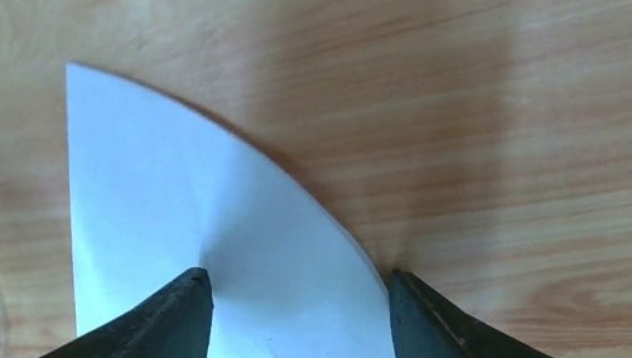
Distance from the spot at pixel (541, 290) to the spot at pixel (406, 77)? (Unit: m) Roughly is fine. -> 0.07
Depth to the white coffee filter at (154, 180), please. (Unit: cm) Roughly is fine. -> 14
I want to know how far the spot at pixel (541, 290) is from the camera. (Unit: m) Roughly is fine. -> 0.15
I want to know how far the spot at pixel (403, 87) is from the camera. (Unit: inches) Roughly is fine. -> 5
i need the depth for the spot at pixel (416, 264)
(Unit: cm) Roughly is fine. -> 15
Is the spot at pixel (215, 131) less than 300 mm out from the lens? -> yes
